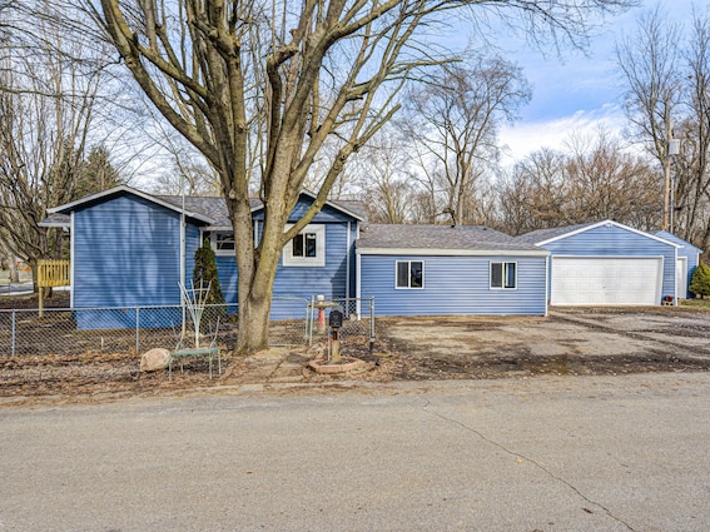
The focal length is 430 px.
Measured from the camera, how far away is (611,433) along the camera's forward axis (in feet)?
14.9

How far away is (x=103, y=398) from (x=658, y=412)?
736 cm

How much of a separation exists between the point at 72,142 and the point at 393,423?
20159mm

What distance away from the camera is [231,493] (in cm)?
335

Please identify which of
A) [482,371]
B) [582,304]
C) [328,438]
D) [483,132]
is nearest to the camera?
[328,438]

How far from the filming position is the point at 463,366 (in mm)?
7966

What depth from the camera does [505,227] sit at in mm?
38262

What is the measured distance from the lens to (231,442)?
4.42 meters

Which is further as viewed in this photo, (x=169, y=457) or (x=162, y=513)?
(x=169, y=457)

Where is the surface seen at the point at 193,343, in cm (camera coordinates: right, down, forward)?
(-379, 182, 1016)

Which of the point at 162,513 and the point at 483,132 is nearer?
the point at 162,513

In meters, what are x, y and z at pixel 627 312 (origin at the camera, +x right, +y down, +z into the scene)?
(10.98, 1.86, 16.95)

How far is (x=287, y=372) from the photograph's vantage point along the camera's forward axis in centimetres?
743

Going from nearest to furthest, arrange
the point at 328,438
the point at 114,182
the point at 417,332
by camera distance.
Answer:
the point at 328,438, the point at 417,332, the point at 114,182

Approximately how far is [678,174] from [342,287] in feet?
96.6

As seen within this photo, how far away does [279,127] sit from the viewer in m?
8.42

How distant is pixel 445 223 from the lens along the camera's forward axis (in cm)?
3660

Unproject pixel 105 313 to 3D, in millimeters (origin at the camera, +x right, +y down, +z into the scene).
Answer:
(-7659, 1464, 13378)

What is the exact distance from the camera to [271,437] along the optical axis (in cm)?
455

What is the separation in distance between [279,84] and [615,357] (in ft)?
27.4

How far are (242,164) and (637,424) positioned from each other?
283 inches

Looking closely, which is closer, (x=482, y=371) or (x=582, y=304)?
(x=482, y=371)

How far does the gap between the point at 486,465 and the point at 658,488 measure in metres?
1.31
